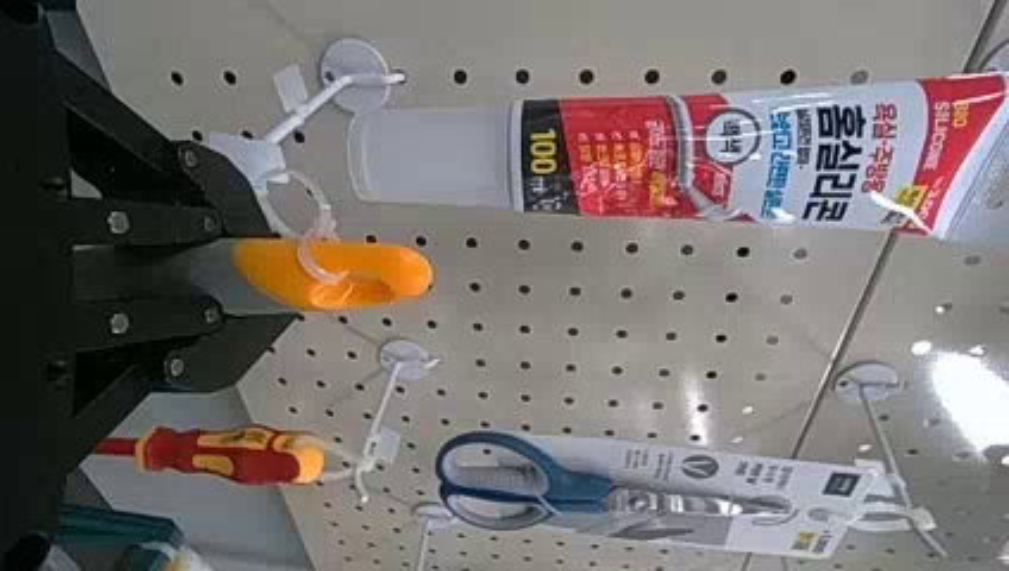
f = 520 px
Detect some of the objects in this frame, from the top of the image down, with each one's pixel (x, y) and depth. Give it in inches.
1. white pegboard hook: [358, 77], 9.4 in
2. silicone sealant tube: [905, 155], 5.3 in
3. white pegboard hook: [403, 360], 13.2 in
4. white pegboard hook: [865, 384], 12.1 in
5. blue handled scissors: [539, 491], 10.0 in
6. white pegboard hook: [434, 517], 17.1 in
7. teal plastic object: [77, 524], 12.6 in

